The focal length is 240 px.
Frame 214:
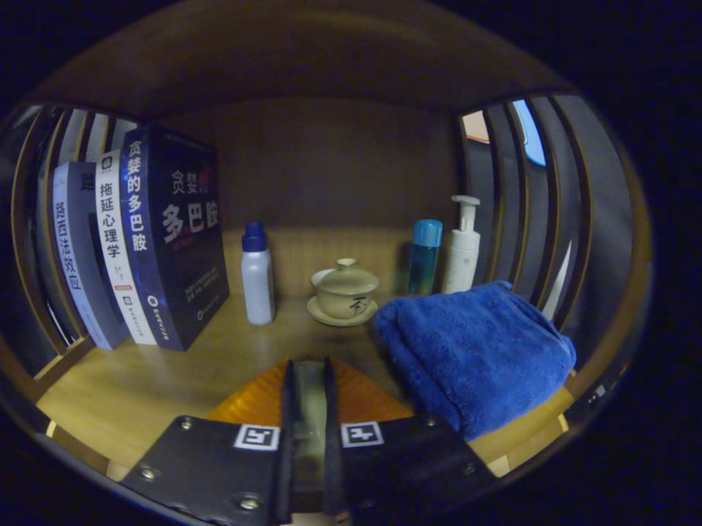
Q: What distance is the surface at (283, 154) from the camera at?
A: Around 30.1 centimetres.
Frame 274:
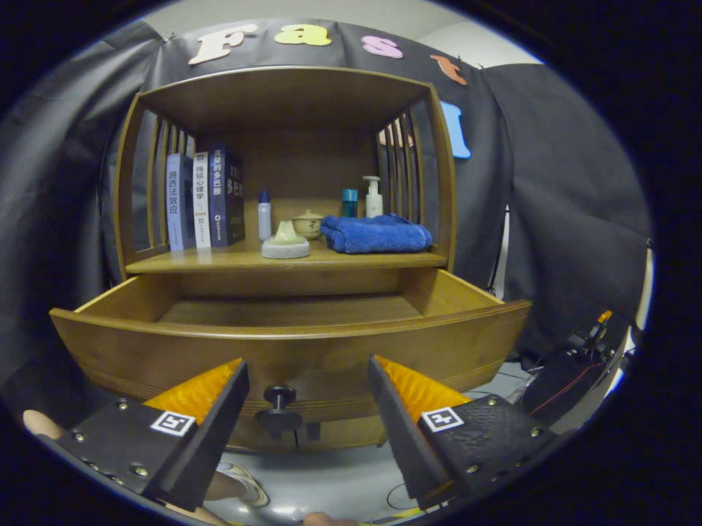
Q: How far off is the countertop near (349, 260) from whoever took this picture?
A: The camera is 34.8 centimetres from the countertop near (349, 260).
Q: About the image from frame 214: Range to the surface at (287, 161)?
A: Roughly 30.5 centimetres from the viewpoint.
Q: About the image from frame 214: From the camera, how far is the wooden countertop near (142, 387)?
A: It's 12.5 centimetres away.
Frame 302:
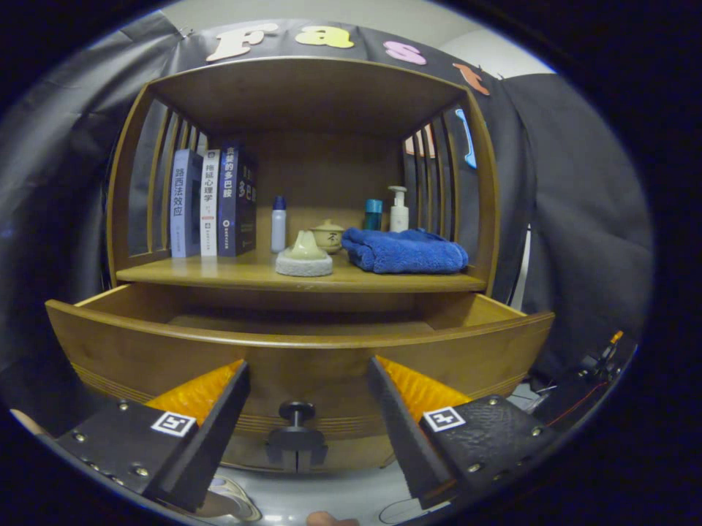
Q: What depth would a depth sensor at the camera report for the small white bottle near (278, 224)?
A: Depth: 48.8 centimetres.
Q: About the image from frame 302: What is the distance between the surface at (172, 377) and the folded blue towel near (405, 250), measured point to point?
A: Somewhere around 31.4 centimetres.
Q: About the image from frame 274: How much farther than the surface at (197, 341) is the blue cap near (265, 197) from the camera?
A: Looks like 40.7 centimetres.
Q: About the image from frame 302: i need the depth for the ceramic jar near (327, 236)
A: It's roughly 49.5 centimetres from the lens.
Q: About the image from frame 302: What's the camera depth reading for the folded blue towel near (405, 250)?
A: About 32.6 centimetres from the camera.
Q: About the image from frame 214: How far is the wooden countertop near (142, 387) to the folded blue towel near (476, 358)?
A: About 28.7 centimetres, straight-line.
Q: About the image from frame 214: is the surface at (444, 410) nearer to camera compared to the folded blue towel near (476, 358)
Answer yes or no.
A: yes
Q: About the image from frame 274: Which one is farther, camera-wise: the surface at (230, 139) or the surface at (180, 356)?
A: It's the surface at (230, 139).
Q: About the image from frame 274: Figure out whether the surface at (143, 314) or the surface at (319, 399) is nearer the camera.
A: The surface at (319, 399) is nearer.
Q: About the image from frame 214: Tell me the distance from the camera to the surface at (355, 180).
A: Somewhere near 33.3 centimetres.
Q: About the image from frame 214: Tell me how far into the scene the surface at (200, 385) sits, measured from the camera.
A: It's 15.4 centimetres away.
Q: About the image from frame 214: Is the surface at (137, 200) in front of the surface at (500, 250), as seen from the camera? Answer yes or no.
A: yes
